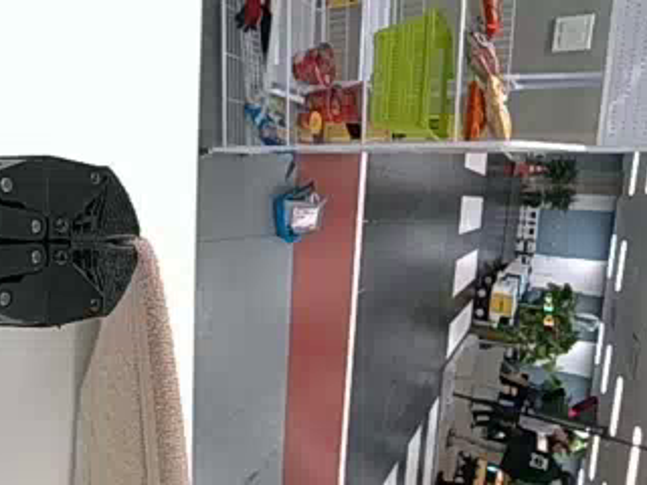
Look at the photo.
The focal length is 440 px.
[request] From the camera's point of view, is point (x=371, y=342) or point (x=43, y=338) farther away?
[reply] Point (x=371, y=342).
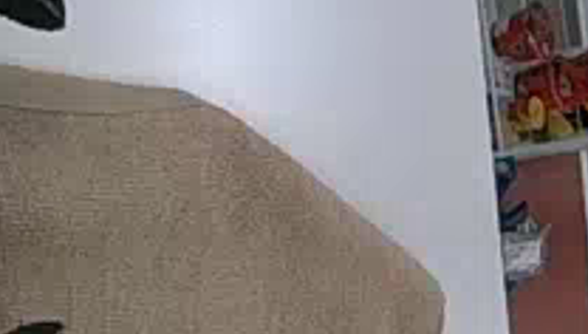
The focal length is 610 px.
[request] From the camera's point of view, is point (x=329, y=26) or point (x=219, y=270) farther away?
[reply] Point (x=329, y=26).
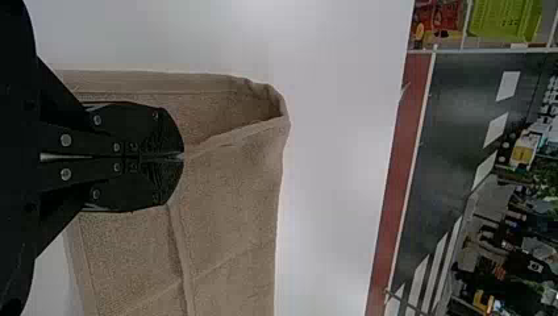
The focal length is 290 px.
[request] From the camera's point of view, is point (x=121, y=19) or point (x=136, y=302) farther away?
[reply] Point (x=136, y=302).
